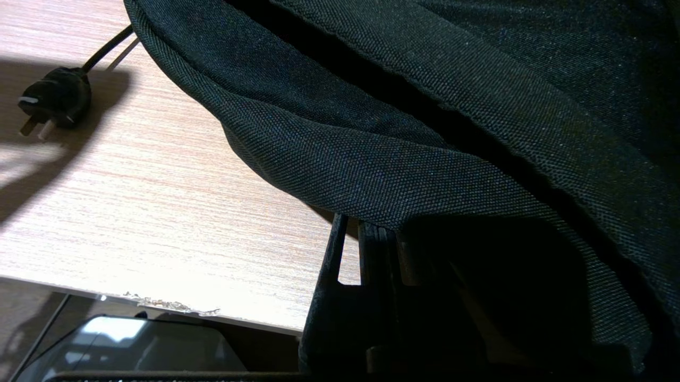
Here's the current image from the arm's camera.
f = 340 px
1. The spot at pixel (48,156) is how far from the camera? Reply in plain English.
The spot at pixel (48,156) lies at roughly 213 millimetres from the camera.
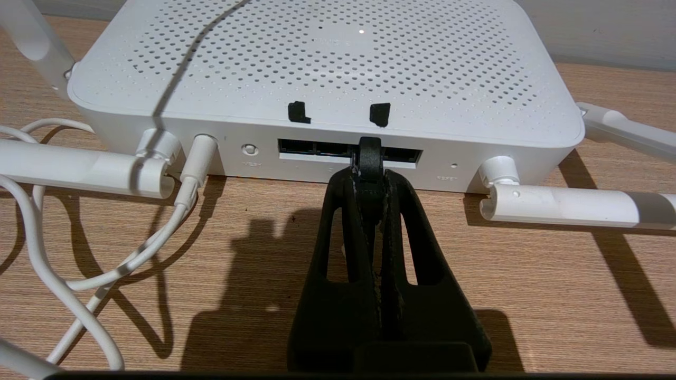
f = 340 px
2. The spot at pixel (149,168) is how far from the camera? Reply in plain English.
The spot at pixel (149,168) lies at roughly 129 millimetres from the camera.
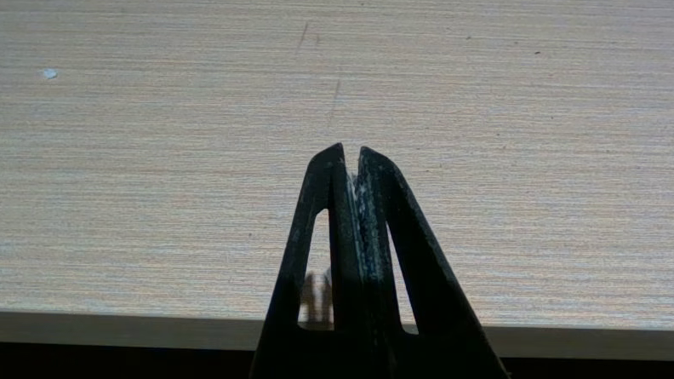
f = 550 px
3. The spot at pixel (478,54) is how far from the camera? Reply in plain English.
The spot at pixel (478,54) lies at roughly 316 millimetres from the camera.
